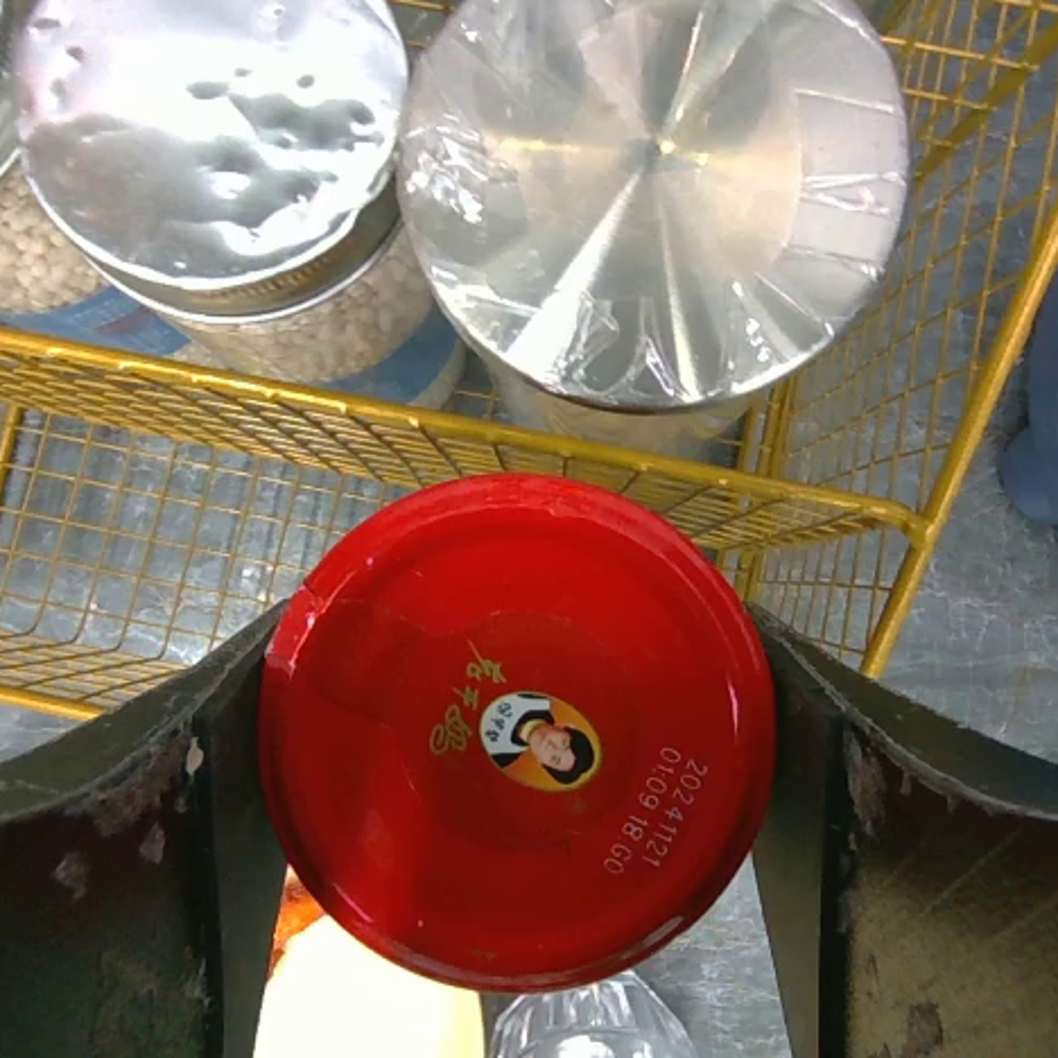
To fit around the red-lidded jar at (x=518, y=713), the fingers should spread 0.065 m.
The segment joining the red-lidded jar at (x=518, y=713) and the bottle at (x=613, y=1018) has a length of 0.234 m.
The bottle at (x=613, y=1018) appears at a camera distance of 0.295 m.
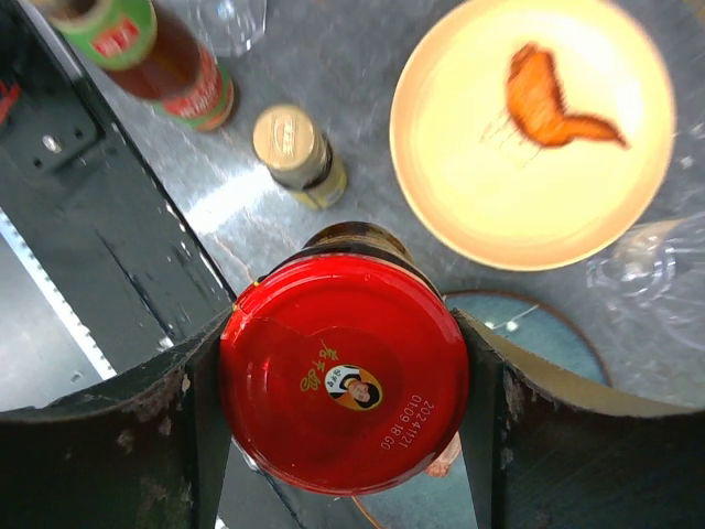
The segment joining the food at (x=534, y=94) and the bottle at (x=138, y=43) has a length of 0.252 m.
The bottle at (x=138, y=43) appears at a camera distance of 0.204 m.
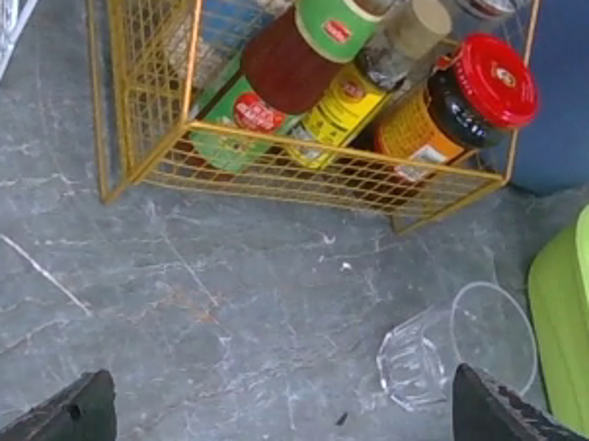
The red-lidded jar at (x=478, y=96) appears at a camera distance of 0.454 m.
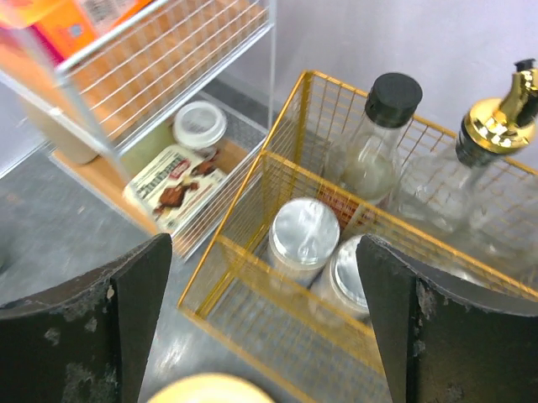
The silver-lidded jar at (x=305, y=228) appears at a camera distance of 0.271 m.
